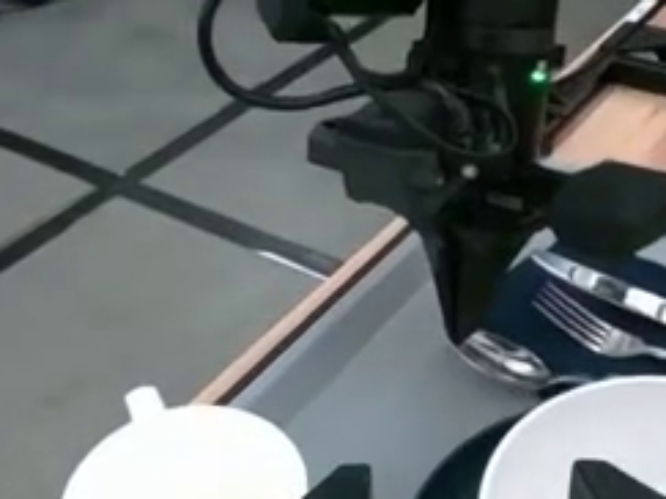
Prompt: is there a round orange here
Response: no

Prompt: Would pixel (294, 283) be farther from the viewpoint than pixel (160, 94)?
Response: no

Prompt: What distance is pixel (407, 135) from the camera at, in centimetres? Number only.
Response: 37

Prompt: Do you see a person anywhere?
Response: no

Prompt: Point to the fork.
Response: (615, 335)

